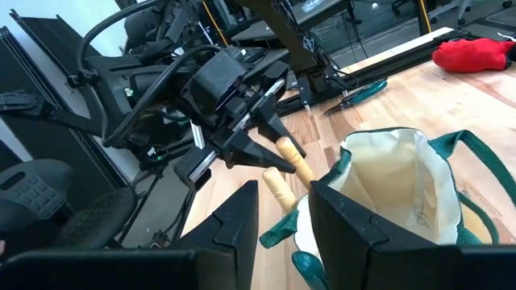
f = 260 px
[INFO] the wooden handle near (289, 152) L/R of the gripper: right
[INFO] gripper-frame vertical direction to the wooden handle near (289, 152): down
